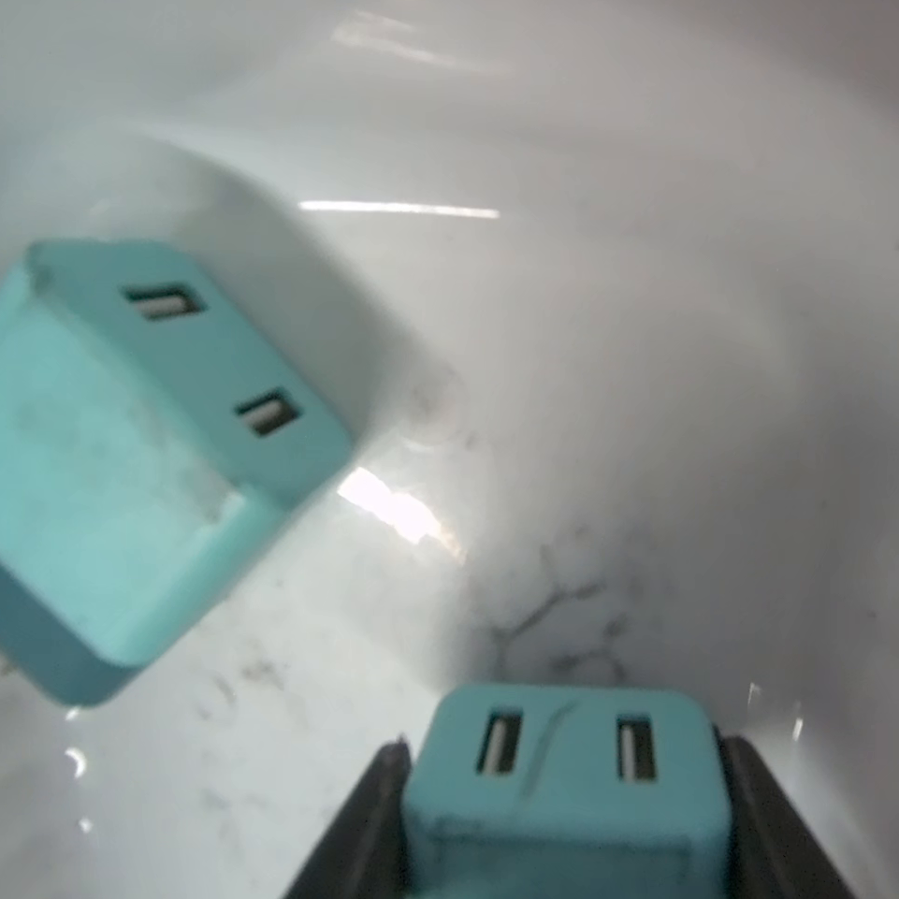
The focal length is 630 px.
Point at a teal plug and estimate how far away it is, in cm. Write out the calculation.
Position in the image: (568, 817)
Edges: (405, 833), (730, 833)
Size in the image = 730 - 405 = 325 px
True size: about 3.6 cm
Depth = focal length * true size / size in the image = 630 * 3.6 / 325 = 7.0 cm
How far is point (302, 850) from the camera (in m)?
0.119
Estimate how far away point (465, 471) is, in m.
0.094
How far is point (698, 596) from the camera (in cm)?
9.8
